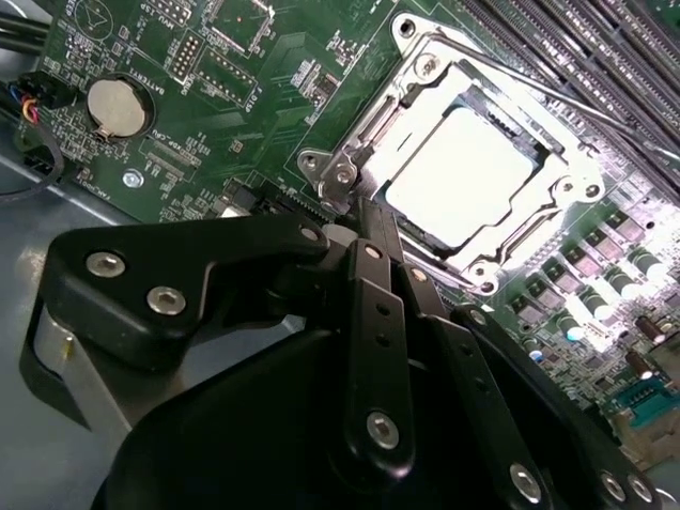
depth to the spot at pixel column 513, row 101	5.8 inches.
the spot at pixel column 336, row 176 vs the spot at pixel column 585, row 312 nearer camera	The spot at pixel column 336, row 176.
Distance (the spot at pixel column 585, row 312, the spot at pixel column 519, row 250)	2.0 inches.
